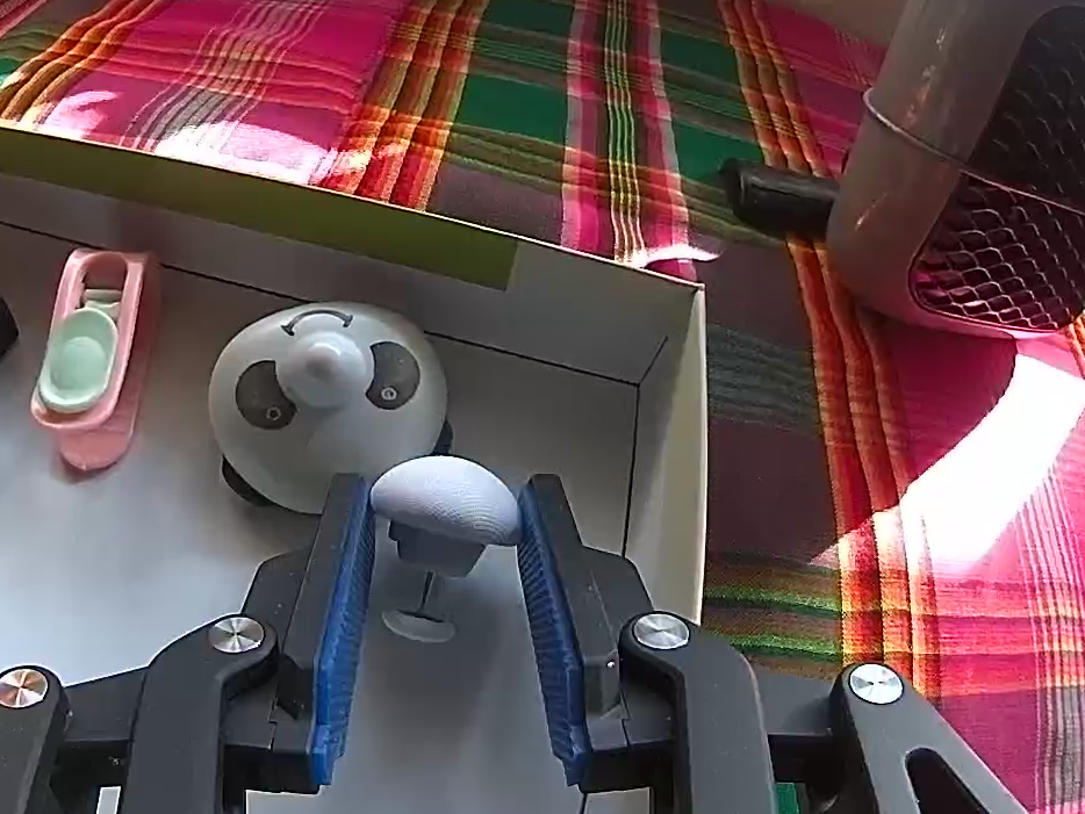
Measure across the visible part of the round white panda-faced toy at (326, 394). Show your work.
True size ≈ 4.5 cm
Edge pixels: (221, 453), (429, 338)
Apparent size = √((429 - 221)² + (453 - 338)²) = 238 px
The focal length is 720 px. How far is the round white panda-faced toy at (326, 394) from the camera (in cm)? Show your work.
Depth = focal length × true size / apparent size = 720 × 4.5 / 238 = 13.6 cm
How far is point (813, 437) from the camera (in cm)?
15.8
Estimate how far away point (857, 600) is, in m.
0.13
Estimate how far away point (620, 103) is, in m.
0.24
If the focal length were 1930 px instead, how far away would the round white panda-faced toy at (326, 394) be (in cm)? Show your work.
Depth = focal length × true size / apparent size = 1930 × 4.5 / 238 = 36.5 cm
